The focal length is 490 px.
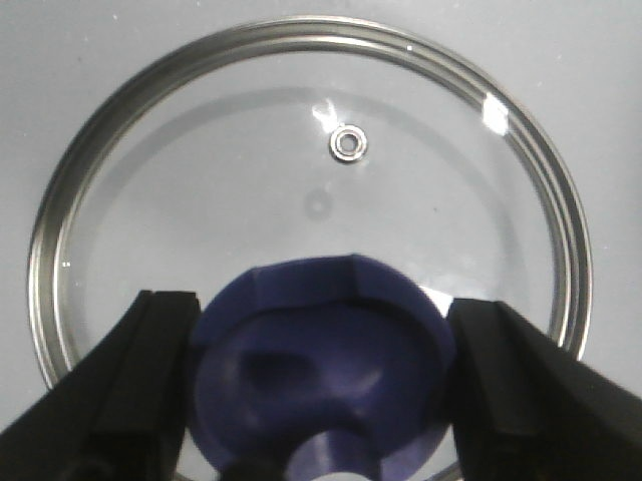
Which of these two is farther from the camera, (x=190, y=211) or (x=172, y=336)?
(x=190, y=211)

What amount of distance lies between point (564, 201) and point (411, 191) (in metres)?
0.05

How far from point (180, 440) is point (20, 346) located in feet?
0.38

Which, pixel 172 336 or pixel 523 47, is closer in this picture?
pixel 172 336

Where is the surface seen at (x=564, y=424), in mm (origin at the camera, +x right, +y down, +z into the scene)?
(37, 32, 76)

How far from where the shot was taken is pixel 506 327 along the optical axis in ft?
0.32

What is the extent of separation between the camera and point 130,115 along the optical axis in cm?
14.7

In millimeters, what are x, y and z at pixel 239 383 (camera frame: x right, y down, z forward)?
(-15, 30, 91)

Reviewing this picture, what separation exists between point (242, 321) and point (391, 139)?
0.328 feet

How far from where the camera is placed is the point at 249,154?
16.8cm

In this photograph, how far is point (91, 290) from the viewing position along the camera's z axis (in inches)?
6.77

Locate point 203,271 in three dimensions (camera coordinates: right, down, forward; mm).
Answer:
(-42, 19, 174)

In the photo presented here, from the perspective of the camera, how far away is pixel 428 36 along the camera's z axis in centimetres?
16.5

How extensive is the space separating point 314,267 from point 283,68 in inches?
3.69

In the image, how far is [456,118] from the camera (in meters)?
0.17

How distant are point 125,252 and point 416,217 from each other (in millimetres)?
102

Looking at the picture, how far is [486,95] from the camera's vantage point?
0.16 metres

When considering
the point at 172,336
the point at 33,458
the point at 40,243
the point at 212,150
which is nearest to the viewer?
the point at 33,458

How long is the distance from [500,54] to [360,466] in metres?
0.14

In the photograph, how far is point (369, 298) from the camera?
90 millimetres

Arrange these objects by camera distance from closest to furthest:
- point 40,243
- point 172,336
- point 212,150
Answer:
point 172,336, point 40,243, point 212,150

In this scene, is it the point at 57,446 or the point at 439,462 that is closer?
the point at 57,446

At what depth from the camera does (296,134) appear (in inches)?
6.61
